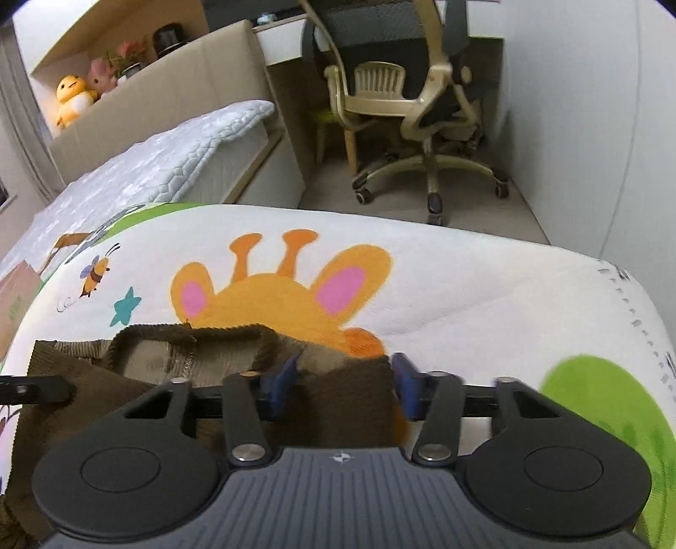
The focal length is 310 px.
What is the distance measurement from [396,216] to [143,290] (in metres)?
0.939

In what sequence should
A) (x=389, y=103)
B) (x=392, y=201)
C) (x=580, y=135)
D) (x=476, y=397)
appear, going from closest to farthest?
(x=476, y=397) < (x=580, y=135) < (x=389, y=103) < (x=392, y=201)

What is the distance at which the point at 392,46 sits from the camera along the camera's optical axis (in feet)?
2.574

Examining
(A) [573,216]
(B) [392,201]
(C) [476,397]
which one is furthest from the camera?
(B) [392,201]

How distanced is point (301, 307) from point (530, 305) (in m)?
0.138

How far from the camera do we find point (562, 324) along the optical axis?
14.7cm

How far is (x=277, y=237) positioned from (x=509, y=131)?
46.53 inches

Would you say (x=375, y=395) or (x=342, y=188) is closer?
(x=375, y=395)

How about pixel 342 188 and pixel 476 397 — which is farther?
pixel 342 188

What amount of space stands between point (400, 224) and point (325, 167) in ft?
4.420

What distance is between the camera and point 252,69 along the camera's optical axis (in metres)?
0.901

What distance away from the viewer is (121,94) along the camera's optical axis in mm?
927

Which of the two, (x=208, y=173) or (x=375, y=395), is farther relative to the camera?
(x=208, y=173)

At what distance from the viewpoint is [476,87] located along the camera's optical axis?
0.739 meters

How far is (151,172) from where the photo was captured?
0.587 m

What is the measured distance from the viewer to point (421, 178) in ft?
3.926

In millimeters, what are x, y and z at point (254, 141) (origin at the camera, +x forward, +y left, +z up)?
(900, 283, 462)

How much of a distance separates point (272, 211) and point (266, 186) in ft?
2.582

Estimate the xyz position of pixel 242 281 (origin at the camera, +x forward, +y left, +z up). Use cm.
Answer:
(21.6, 7.1, 0.4)

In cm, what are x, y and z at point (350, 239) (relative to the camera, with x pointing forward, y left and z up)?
(21.8, -0.5, 3.3)

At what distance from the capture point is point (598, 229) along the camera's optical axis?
0.539m

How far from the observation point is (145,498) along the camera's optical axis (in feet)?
0.112

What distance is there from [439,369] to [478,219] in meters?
0.969
